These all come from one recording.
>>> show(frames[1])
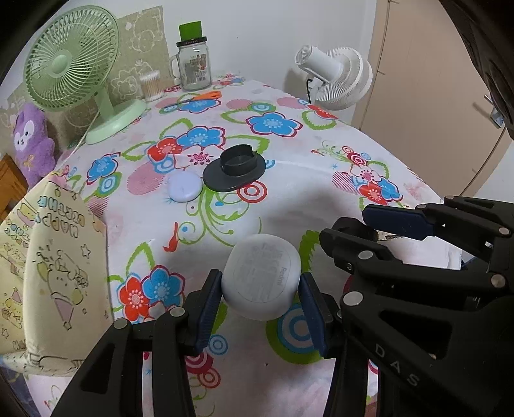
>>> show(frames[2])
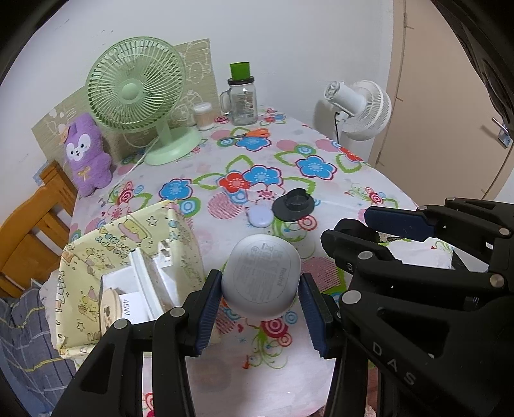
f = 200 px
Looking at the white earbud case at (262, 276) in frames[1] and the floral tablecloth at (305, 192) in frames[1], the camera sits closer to the white earbud case.
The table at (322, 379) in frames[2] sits 6.5 inches from the camera.
